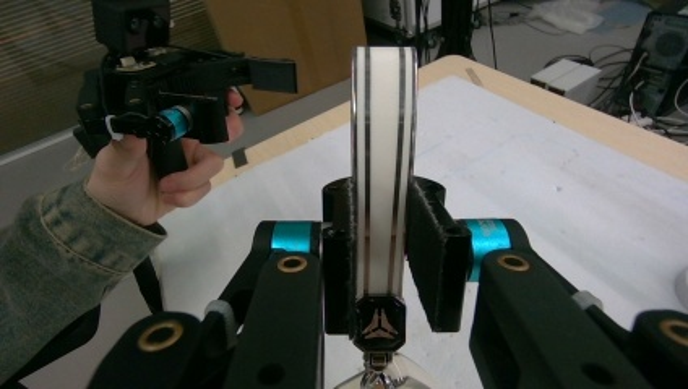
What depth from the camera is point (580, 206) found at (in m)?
0.35

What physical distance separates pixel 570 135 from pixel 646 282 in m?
0.20

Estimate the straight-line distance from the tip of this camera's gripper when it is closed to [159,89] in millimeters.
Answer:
185

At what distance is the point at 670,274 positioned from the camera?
0.28m

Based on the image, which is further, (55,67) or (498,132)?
(55,67)

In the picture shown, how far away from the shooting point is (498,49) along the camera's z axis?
1905mm

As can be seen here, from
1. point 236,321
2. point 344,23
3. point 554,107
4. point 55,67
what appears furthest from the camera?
point 55,67

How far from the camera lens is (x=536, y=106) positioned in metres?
0.50

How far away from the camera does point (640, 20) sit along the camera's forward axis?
1.78m

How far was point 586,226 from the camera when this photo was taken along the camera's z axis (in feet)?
1.08

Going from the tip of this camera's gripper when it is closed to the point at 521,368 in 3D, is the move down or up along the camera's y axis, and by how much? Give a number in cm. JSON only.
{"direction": "down", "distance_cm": 1.8}

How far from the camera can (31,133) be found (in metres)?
2.08

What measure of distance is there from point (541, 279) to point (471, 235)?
0.050 feet

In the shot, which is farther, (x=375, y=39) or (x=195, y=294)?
(x=375, y=39)

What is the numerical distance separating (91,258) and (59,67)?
228.6 cm

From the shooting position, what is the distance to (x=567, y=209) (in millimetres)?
349

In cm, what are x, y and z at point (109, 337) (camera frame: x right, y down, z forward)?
(-80.4, 49.3, 120.3)

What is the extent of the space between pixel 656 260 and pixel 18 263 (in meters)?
0.52

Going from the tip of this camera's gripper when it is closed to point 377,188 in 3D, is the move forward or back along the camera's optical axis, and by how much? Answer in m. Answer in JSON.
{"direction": "back", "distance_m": 0.027}

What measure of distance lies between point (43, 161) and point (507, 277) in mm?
2667

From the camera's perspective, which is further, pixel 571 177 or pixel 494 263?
pixel 571 177

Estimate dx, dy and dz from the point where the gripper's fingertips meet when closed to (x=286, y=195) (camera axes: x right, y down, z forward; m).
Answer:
(-0.081, -0.008, 0.340)

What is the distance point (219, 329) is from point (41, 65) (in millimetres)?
2559

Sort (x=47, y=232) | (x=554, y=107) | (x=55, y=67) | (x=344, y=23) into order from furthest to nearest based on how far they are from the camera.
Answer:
(x=55, y=67), (x=344, y=23), (x=554, y=107), (x=47, y=232)

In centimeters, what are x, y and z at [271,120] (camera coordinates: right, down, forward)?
(-37.5, -39.5, 186.4)

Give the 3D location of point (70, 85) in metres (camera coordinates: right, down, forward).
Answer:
(-1.571, -0.637, 2.015)

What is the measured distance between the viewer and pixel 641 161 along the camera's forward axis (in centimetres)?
38.0
